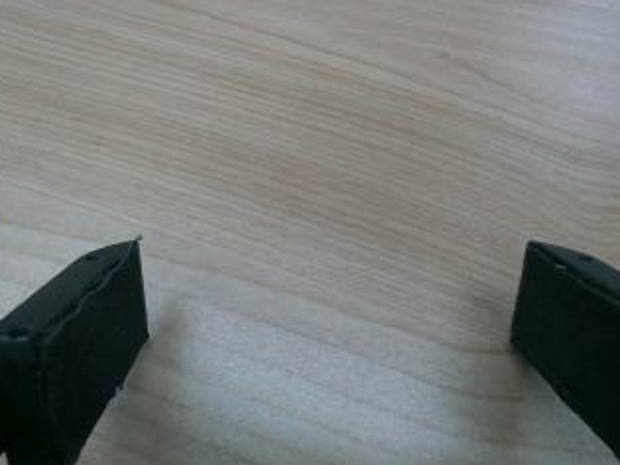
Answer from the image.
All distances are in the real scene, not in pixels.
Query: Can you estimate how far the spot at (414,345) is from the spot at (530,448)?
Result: 3.1 centimeters.
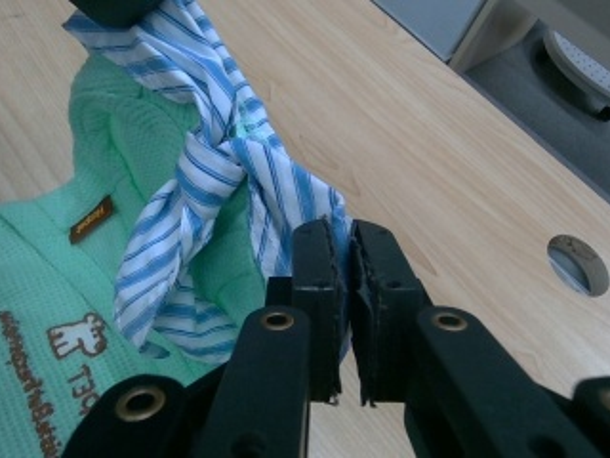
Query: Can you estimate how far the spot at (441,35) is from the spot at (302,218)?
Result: 134.8 centimeters.
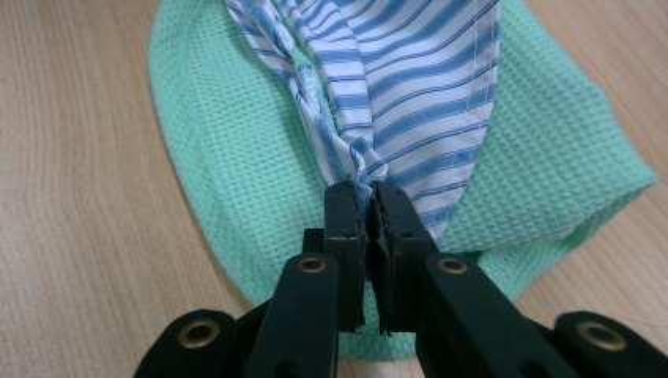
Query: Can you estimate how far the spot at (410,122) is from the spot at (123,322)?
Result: 9.7 centimeters.
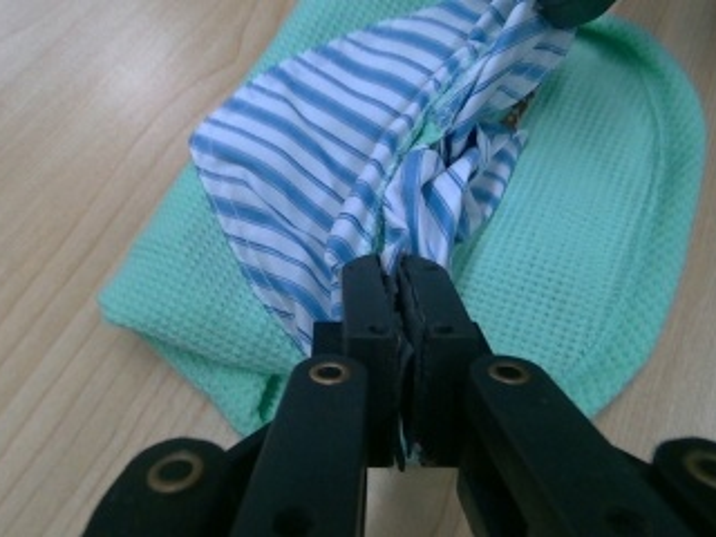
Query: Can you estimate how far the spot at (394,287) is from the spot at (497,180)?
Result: 7.3 centimeters.
